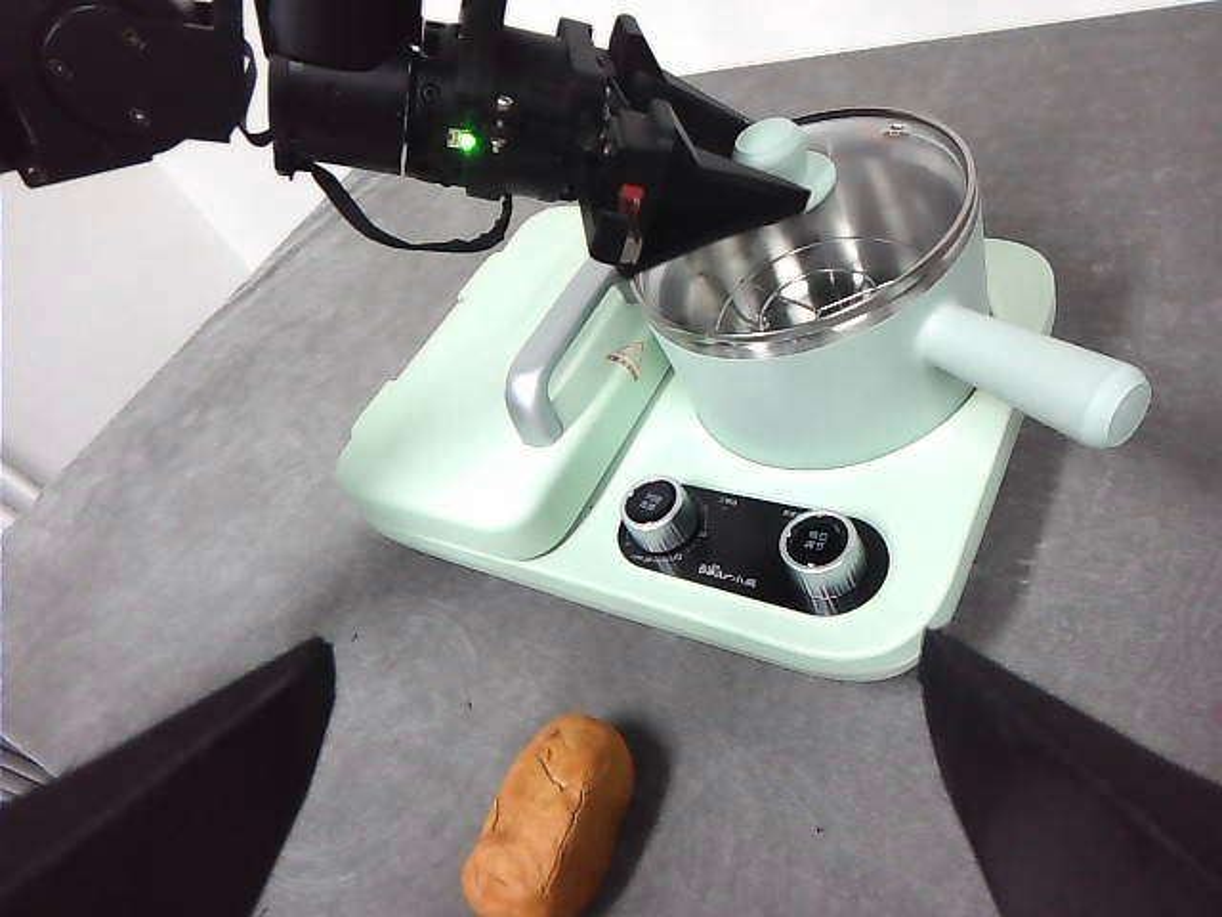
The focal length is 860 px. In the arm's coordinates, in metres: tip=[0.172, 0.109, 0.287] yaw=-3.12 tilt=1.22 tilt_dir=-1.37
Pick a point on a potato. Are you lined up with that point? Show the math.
Potato: pixel (550, 816)
Where the gripper would land if it went straight down: below the image
Gap right in the image ~ -0.133 m
Gap up in the image ~ 0.087 m
Image right, in the arm's axes = (cos(yaw), sin(yaw)) = (cos(-3.12), sin(-3.12)) = (-1.000, -0.022)
Image up, in the arm's axes = (-sin(yaw), cos(yaw)) = (0.022, -1.000)
Move = gap right * image right + gap up * image up = -0.133 * (-1.000, -0.022) + 0.087 * (0.022, -1.000) = (0.135, -0.084) m
New position = tip + move = (0.172, 0.109) + (0.135, -0.084) = (0.307, 0.025) m
Distance to move = sqrt(0.135**2 + (-0.084)**2) = 0.159 m
Lined up (within 0.02 m)? 0.159 >= 0.02, so no
